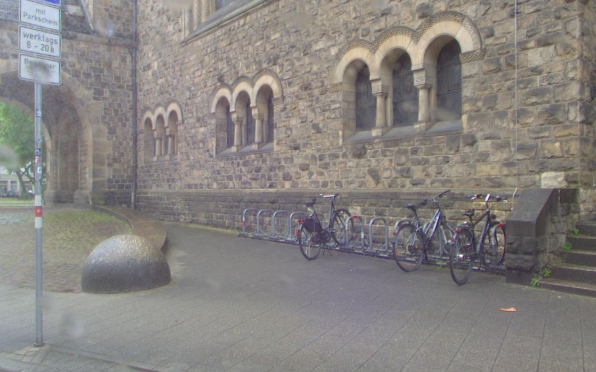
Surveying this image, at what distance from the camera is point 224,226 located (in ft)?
48.7

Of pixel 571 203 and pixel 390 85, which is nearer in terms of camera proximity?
pixel 571 203

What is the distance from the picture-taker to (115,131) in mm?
19429

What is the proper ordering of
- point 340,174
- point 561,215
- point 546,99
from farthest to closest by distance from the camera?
point 340,174
point 546,99
point 561,215

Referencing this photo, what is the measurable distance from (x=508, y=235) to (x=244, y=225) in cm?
644

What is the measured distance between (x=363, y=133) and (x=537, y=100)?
12.8ft

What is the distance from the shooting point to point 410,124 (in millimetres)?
10490

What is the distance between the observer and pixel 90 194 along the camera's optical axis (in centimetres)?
1887

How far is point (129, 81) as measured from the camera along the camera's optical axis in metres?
19.8

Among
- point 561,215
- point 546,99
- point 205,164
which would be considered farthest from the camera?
point 205,164

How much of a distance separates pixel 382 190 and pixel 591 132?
12.1ft

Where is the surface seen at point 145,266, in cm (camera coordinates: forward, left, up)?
(718, 213, -108)

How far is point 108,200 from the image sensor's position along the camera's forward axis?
19.2 m

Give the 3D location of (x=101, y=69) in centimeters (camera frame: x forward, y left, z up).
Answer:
(1912, 741, 423)

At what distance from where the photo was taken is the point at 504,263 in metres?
8.08

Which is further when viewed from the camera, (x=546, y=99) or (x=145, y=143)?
(x=145, y=143)

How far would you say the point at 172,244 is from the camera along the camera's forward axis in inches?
462

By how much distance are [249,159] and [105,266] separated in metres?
7.39

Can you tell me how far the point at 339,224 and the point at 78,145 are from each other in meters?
16.5

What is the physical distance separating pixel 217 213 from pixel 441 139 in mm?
7649

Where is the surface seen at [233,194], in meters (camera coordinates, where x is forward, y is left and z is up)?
(14.49, 1.82, -0.24)

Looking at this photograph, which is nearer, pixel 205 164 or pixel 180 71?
pixel 205 164

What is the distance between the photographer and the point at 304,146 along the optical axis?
1223cm
